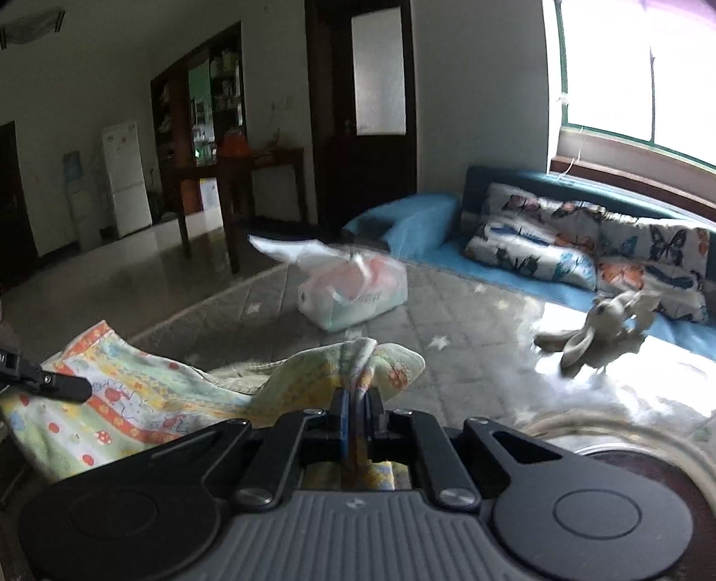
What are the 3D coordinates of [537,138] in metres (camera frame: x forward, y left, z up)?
(1.486, -0.922, 0.802)

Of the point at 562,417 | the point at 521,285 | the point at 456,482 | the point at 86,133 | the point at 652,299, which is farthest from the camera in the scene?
the point at 86,133

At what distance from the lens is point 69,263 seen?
2970 millimetres

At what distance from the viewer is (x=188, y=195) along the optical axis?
3.465 metres

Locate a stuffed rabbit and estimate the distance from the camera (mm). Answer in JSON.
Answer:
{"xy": [597, 335], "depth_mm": 344}

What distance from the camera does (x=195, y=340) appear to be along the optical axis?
0.395 metres

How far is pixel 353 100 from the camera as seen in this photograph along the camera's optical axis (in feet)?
7.640

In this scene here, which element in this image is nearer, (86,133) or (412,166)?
(412,166)

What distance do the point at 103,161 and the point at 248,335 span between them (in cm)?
431.2

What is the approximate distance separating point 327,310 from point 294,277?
175 millimetres

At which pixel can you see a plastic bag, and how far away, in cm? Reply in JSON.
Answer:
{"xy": [355, 293], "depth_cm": 39.8}

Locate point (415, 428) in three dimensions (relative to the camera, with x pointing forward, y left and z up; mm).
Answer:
(83, -15, -36)

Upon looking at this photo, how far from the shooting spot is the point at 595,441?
23.0 centimetres

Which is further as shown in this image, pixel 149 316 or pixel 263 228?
pixel 263 228

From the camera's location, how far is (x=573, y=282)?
46.50 inches

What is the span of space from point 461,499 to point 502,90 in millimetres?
1947

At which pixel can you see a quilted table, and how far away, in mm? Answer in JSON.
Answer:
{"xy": [472, 362], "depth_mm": 341}

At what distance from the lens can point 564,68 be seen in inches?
66.61

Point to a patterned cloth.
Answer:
[123,409]

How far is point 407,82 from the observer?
1780 millimetres

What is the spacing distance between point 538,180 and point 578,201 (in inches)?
8.90
